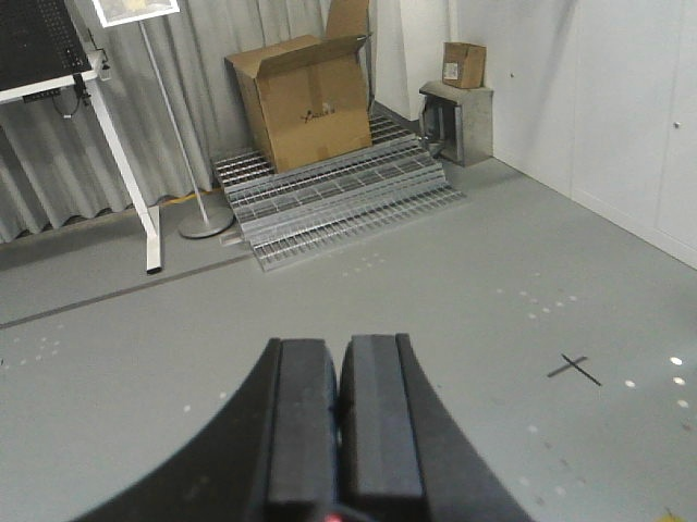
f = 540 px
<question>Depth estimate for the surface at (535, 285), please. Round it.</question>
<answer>about 1.8 metres</answer>
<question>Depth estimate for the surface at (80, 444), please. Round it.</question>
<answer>about 1.5 metres</answer>
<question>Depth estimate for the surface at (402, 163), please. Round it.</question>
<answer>about 2.4 metres</answer>
